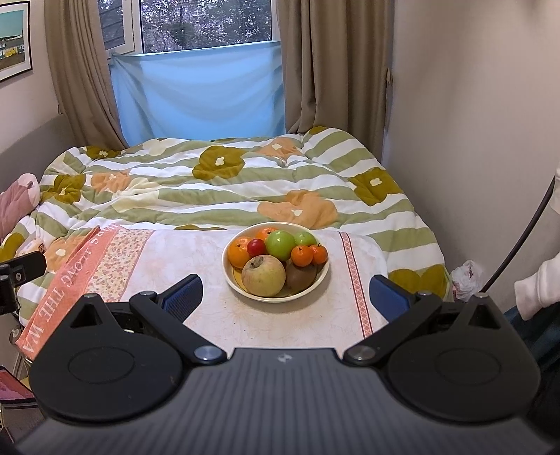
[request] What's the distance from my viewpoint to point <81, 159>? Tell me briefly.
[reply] About 3.8 feet from the camera.
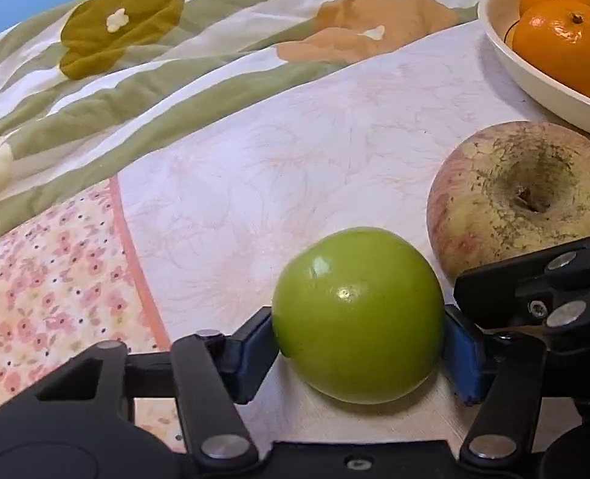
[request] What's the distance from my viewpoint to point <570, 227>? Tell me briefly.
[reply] About 0.4 feet from the camera.
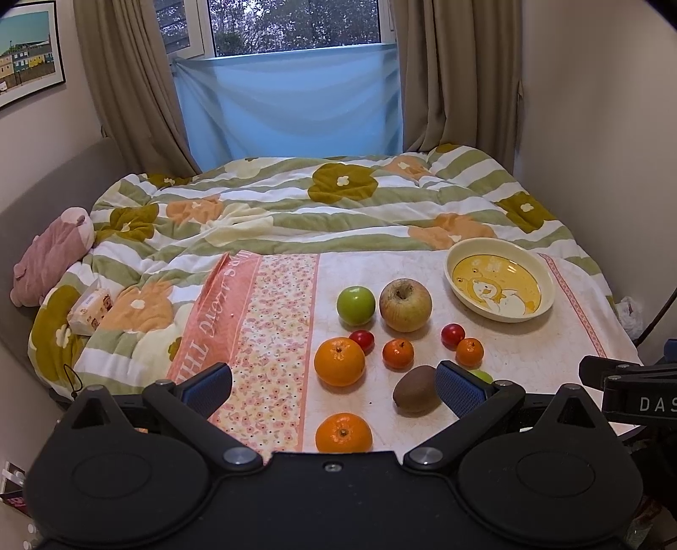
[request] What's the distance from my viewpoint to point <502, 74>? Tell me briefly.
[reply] About 3.6 feet from the camera.
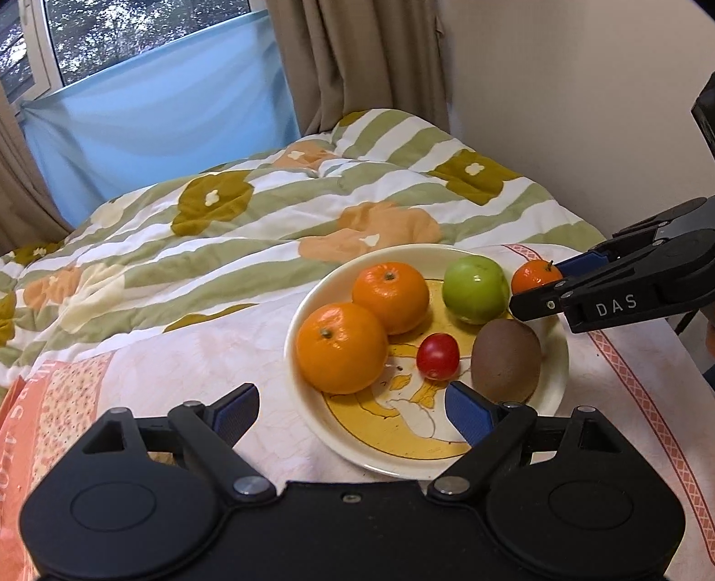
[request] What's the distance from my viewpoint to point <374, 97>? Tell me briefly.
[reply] About 3.6 feet from the camera.
